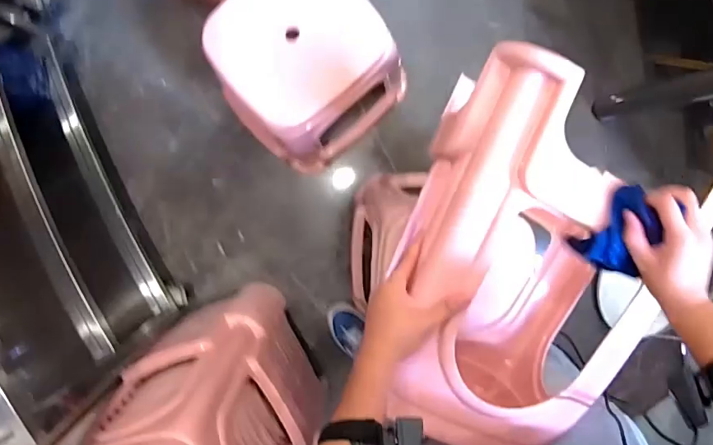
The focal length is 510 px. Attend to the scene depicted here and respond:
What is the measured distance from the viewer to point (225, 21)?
0.84 meters

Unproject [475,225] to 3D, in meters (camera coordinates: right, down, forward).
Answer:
(0.136, 0.003, 0.574)

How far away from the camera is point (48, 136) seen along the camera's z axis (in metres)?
1.16

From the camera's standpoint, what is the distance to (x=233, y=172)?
1.30m

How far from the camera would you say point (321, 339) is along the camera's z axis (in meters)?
1.46

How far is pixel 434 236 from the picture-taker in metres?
0.61

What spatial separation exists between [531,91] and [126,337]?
999 mm

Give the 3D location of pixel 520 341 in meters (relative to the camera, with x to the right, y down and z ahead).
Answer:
(0.298, 0.223, 0.885)

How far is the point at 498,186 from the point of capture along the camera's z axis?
22.01 inches

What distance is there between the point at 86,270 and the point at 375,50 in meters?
0.97

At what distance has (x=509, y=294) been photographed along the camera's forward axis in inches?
35.25

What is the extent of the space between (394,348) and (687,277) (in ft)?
1.09

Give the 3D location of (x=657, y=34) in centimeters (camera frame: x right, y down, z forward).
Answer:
(87.8, -56.4, 123.9)

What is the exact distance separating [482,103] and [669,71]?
0.88 meters

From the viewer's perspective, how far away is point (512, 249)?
0.90m

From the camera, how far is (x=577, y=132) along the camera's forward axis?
1.34 m
